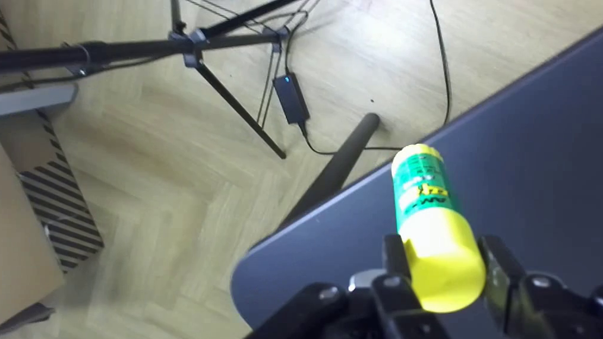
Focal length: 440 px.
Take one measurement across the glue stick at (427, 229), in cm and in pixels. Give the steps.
True span ≈ 2.6 cm
Edge pixels: (402, 238), (463, 217)
Span in the image = √((463 − 402)² + (238 − 217)²) = 65 px
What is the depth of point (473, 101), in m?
1.005
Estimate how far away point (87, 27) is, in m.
1.103
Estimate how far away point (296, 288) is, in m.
0.388
